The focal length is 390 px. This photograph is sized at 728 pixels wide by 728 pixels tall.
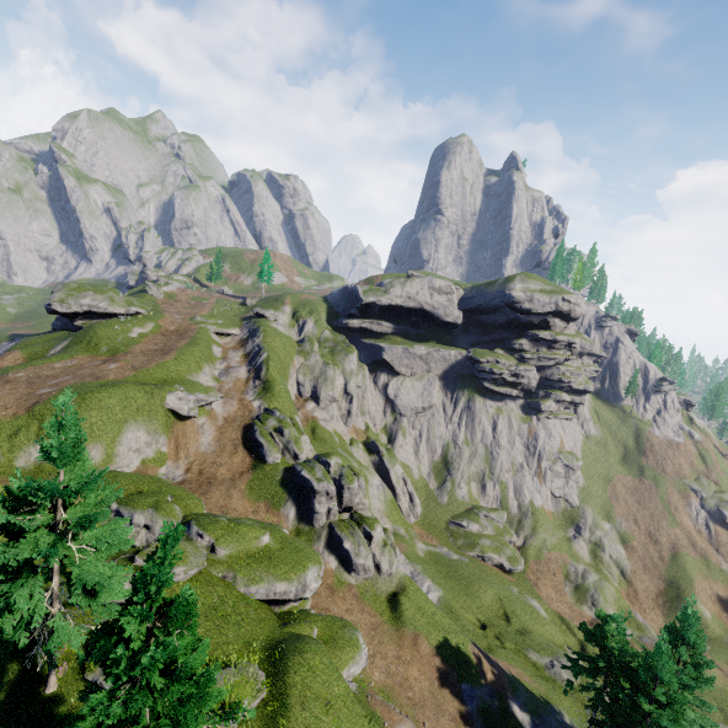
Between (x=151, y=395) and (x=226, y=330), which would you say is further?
(x=226, y=330)

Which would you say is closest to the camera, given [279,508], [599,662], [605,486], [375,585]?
[599,662]

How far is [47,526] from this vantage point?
16033 mm

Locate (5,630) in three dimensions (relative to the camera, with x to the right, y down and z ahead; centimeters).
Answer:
(-1314, 975, 1439)

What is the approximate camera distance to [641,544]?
67.8 metres

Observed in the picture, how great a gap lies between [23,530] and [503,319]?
71985 mm

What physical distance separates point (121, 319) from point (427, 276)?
5235cm

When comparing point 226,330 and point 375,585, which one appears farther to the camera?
point 226,330

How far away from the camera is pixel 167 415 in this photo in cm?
4136

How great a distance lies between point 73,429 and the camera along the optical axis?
602 inches

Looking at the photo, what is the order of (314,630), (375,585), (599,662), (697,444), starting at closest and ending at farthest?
(314,630)
(599,662)
(375,585)
(697,444)

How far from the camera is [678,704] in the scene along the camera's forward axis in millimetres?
24720

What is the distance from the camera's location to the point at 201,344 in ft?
179

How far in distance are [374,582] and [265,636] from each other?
16306 mm

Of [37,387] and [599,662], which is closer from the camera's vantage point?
[599,662]

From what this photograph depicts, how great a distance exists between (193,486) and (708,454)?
94245mm

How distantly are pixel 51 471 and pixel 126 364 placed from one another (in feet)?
52.0

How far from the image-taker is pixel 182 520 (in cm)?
2769

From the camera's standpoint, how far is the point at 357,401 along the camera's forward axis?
218ft

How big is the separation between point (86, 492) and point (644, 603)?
76714mm

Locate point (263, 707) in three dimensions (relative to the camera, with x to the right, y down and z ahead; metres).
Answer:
(-4.43, 15.16, 17.67)

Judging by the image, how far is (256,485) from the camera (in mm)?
40313

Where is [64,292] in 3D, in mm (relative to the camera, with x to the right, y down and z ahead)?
(-46701, -11231, 60093)
